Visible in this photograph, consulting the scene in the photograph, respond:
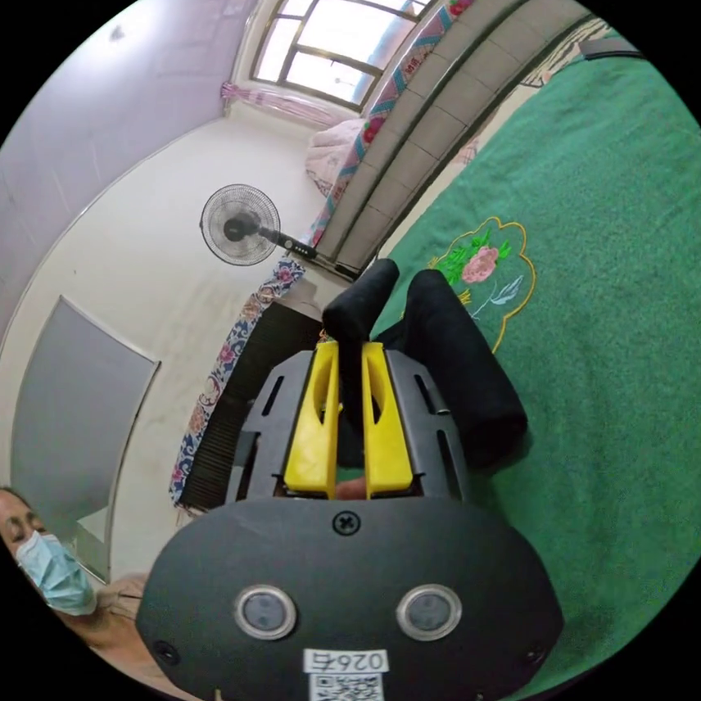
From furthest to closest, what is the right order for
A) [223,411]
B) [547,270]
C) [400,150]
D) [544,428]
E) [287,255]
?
[287,255]
[223,411]
[400,150]
[547,270]
[544,428]

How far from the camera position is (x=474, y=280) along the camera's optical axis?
0.261 metres

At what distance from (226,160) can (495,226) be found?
108.91 inches

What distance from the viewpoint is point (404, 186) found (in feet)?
3.373

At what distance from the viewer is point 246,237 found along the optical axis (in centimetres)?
114.5

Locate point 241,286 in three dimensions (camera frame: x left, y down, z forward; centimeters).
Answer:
(77.3, -45.2, 148.8)

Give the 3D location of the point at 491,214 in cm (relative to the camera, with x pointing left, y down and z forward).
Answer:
(-20.3, -19.6, 26.0)

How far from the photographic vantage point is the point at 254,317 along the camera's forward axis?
134.8 centimetres

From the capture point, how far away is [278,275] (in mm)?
1513

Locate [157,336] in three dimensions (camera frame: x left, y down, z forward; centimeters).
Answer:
(126.2, -9.1, 119.8)

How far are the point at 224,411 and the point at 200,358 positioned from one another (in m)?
0.398

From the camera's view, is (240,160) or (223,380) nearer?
(223,380)

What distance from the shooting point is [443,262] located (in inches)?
13.99

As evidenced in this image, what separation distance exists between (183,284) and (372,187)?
4.557 ft

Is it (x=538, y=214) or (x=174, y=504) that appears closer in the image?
(x=538, y=214)

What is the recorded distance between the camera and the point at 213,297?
4.605ft

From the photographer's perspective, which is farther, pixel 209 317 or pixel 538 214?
pixel 209 317

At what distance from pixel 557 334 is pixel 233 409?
53.88 inches

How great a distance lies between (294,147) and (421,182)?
2.318 metres

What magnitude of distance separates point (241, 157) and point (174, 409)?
2.514 meters

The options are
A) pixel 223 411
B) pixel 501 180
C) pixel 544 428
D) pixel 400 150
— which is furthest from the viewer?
pixel 223 411

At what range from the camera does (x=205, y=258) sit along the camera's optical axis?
144.1 centimetres

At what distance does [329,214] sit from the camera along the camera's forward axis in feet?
4.296
